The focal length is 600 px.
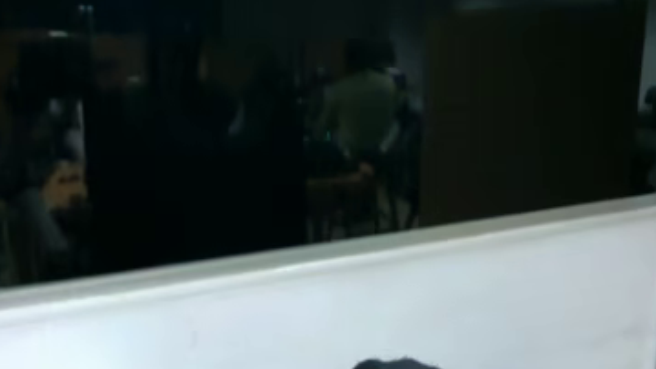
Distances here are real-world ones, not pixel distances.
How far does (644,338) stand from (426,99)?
66.9 cm

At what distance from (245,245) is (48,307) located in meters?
0.26

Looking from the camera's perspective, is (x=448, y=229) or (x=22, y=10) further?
(x=448, y=229)

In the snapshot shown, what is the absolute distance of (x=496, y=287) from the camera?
3.056ft

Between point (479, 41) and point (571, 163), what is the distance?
0.30 meters

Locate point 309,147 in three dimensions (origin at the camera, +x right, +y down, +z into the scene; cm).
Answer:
(-2.4, -5.5, 88.0)

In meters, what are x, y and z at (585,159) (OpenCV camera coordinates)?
(0.494, -0.048, 1.089)

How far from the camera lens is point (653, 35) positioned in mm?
1102

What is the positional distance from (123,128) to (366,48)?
0.36m

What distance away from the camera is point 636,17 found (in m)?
1.10

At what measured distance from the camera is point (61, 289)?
71.8 cm

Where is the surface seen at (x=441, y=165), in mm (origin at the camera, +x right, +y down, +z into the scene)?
(190, -32, 971)

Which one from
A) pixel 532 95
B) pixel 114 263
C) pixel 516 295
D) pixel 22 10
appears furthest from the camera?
pixel 532 95

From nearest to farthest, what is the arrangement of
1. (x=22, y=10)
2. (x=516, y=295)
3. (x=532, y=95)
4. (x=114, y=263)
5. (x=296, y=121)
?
1. (x=22, y=10)
2. (x=114, y=263)
3. (x=296, y=121)
4. (x=516, y=295)
5. (x=532, y=95)

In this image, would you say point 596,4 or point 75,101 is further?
point 596,4

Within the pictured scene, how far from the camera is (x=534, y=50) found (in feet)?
3.32

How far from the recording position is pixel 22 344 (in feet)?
2.23

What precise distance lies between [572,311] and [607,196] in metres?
0.26

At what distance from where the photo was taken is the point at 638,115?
1.14 meters

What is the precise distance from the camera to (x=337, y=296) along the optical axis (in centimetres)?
82.0

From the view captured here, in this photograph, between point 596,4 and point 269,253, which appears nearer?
point 269,253

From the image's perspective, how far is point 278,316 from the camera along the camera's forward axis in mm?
791

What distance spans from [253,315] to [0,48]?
430 millimetres
